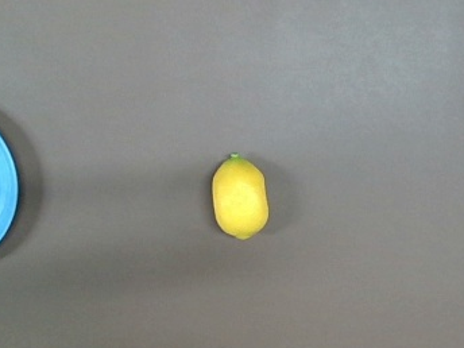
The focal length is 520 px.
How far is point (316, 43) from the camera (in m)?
0.584
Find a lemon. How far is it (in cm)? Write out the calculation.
Location: (239, 198)
Edge pixels: (240, 155), (240, 239)
Size in the image = 239 - 155 = 84 px
True size ~ 9.0 cm
Depth = focal length * true size / size in the image = 520 * 9.0 / 84 = 55.7 cm
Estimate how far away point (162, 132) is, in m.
0.590
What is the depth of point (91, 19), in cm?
57.4
